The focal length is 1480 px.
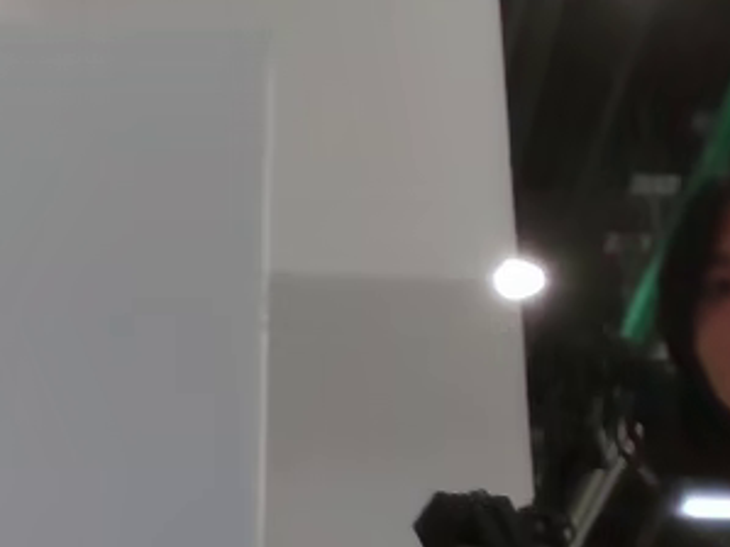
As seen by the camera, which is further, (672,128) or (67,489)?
(672,128)

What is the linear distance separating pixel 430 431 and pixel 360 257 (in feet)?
0.935

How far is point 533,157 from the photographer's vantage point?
15.972 ft

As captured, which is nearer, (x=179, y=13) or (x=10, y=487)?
(x=10, y=487)

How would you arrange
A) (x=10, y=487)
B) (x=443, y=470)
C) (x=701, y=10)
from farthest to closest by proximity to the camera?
(x=701, y=10) > (x=443, y=470) > (x=10, y=487)

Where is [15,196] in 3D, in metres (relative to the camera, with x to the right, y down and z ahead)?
(-0.235, -0.052, 0.991)

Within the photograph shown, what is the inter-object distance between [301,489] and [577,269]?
3.550 m

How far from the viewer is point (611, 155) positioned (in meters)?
4.801

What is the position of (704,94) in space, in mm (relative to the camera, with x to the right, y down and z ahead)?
(1007, -536, 4534)

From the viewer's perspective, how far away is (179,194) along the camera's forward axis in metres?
1.009

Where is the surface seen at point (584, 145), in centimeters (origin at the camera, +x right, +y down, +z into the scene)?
(69.5, -40.8, 479.1)

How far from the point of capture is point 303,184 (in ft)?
6.980

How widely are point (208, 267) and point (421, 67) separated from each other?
134.2 cm

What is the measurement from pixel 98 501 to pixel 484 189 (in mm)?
1333

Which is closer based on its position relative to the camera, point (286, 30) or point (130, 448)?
point (130, 448)

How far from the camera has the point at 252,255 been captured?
0.994 m

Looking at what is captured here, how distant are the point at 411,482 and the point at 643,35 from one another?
2793 mm

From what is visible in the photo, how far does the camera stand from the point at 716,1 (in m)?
4.255

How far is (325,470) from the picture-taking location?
186.5 cm

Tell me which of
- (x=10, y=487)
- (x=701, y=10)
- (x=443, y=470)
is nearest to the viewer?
(x=10, y=487)

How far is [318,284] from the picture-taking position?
79.88 inches

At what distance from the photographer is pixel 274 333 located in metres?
1.976

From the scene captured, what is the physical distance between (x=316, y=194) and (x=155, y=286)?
1158 mm
